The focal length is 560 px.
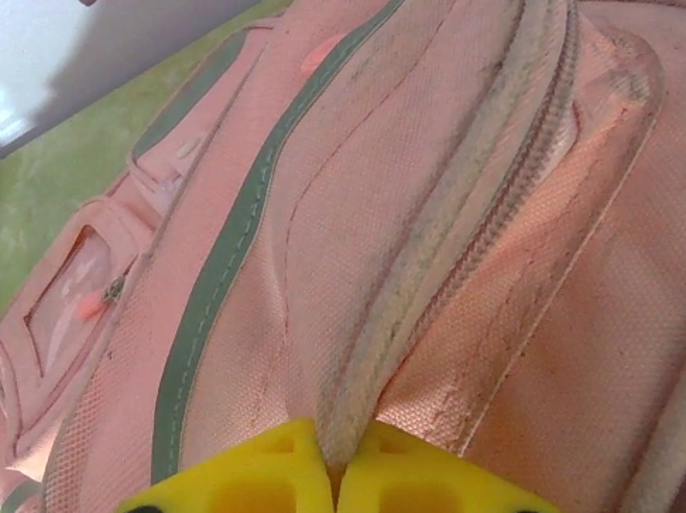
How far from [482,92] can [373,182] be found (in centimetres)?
2.3

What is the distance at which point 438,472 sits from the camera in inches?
2.88

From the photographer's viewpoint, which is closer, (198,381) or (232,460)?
(232,460)

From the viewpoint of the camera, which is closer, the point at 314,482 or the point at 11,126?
the point at 314,482

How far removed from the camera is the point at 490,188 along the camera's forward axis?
8.3cm

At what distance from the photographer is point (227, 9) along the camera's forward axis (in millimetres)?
455

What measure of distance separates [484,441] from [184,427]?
6.6cm

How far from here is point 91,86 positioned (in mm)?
450

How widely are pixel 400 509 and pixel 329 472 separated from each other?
0.033 ft

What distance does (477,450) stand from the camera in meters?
0.101

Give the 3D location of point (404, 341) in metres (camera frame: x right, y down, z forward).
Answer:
(0.009, 0.012, 0.081)

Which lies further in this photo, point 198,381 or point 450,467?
point 198,381

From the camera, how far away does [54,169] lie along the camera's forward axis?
0.430 meters

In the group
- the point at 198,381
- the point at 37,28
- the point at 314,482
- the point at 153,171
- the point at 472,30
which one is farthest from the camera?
the point at 37,28

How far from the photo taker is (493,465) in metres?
0.099

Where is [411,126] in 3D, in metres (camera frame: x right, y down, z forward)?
(0.012, -0.023, 0.099)

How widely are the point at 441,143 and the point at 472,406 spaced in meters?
0.048

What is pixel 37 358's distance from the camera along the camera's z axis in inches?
11.99

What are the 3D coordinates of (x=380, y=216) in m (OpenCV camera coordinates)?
(0.006, -0.007, 0.092)

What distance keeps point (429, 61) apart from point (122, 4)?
386 mm

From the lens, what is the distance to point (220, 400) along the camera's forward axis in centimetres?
12.0

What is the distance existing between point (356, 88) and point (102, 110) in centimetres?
38.8

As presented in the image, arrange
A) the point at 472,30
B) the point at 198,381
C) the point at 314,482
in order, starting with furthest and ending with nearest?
the point at 198,381 → the point at 472,30 → the point at 314,482
